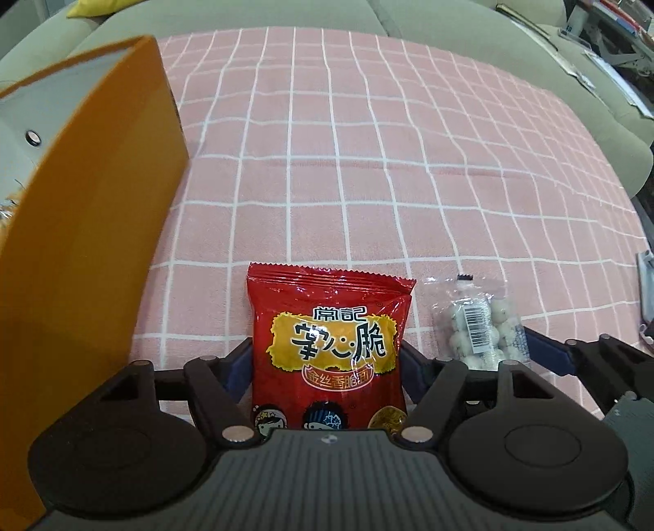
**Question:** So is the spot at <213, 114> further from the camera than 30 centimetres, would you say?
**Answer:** Nope

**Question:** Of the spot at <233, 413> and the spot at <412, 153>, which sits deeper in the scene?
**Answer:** The spot at <412, 153>

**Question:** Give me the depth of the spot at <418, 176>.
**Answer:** About 22.6 centimetres

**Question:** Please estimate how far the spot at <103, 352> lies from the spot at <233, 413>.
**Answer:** About 10.6 centimetres

